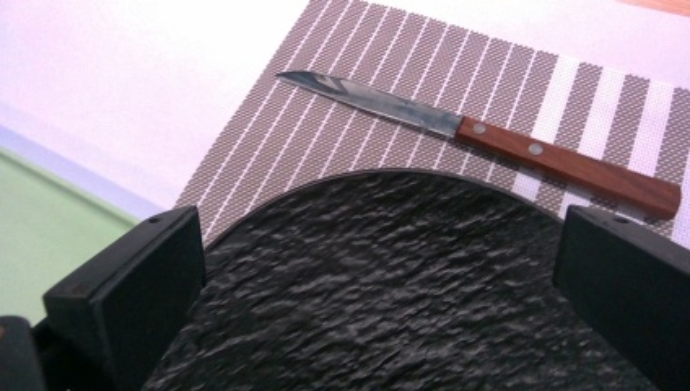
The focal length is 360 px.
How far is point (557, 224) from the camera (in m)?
0.137
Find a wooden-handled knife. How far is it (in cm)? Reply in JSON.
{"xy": [489, 139], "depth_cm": 16.8}
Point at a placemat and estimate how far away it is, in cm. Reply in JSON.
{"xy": [269, 139], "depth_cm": 19.3}
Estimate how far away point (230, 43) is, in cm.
22.2
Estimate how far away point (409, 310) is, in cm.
14.1
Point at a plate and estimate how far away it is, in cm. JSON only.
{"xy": [383, 285], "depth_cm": 14.4}
